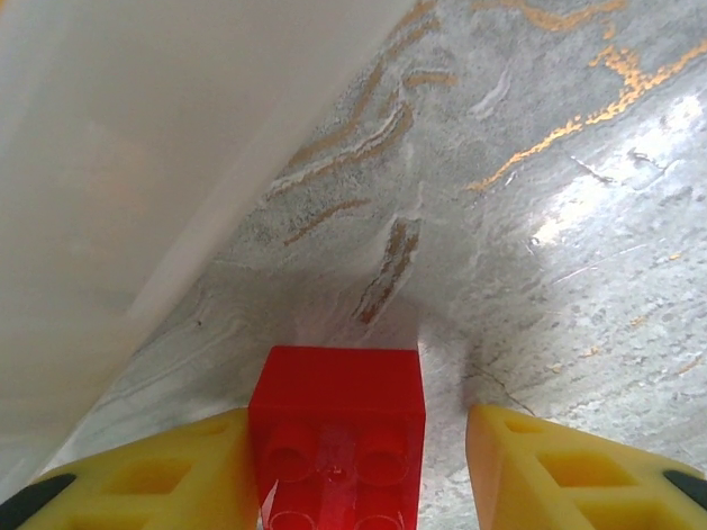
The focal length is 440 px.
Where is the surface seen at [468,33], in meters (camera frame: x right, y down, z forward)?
(0.018, -0.037, 0.069)

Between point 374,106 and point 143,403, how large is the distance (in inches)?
3.33

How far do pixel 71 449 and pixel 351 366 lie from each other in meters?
0.079

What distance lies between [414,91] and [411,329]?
0.150ft

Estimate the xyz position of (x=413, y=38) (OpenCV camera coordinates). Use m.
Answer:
(0.010, -0.036, 0.070)

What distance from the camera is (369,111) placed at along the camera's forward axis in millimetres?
75

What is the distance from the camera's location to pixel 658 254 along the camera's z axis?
0.267ft

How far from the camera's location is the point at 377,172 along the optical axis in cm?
7.9

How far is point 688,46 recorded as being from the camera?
0.223ft

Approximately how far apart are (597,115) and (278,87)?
0.054 metres

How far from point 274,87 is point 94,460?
6.6 centimetres

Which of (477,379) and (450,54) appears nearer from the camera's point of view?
(450,54)

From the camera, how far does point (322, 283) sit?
88mm

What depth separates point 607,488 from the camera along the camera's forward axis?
0.058 meters

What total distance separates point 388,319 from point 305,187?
3.1cm

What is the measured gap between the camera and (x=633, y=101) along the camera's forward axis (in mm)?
72

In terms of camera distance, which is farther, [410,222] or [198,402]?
[198,402]

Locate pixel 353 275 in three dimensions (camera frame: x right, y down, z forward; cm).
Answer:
(0.0, 0.2, 8.7)

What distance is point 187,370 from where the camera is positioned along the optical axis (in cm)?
9.9

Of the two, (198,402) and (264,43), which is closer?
(264,43)

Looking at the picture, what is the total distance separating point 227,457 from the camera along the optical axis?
7.0 centimetres
